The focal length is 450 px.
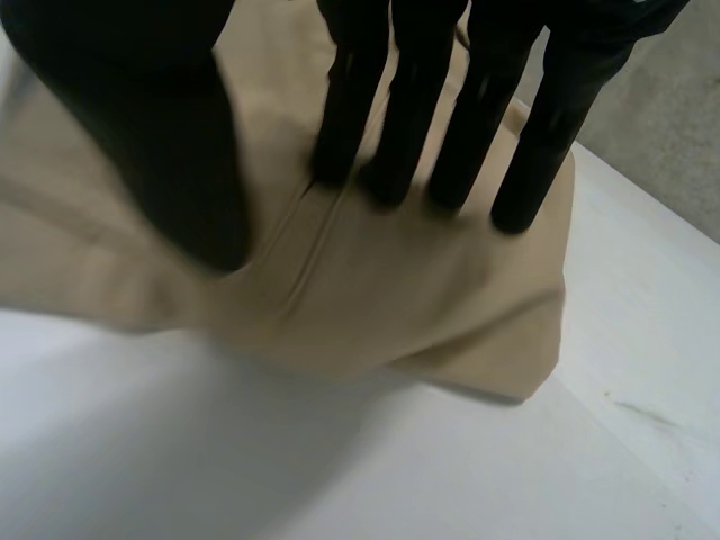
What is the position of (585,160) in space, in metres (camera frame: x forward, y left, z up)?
(0.609, -0.318, 0.147)

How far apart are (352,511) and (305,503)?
1.6 centimetres

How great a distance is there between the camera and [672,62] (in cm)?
58.5

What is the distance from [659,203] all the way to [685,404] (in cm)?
46.3

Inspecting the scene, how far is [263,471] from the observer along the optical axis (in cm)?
14.3

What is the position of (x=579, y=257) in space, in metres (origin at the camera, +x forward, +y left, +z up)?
(0.346, -0.175, 0.007)

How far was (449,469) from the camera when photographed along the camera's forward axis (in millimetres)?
166

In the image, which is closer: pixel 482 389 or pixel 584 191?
pixel 482 389

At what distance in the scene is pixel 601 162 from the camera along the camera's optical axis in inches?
25.37

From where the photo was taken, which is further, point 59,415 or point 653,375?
point 653,375

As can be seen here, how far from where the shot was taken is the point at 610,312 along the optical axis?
30.1 cm

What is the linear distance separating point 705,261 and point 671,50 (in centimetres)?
29.5

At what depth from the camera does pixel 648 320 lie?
1.043 ft

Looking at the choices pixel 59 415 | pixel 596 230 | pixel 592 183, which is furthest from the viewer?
pixel 592 183

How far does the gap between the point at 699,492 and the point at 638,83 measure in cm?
59.2

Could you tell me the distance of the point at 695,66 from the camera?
0.571 m

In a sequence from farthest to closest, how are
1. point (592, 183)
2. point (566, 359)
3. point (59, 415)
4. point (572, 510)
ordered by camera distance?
point (592, 183), point (566, 359), point (572, 510), point (59, 415)

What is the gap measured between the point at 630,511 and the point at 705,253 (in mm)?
472

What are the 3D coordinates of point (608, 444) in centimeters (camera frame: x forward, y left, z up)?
(20.7, -11.9, -8.4)

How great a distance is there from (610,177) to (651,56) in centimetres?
17.3

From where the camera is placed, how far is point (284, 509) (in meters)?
0.137

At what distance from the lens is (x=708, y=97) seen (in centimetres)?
57.0
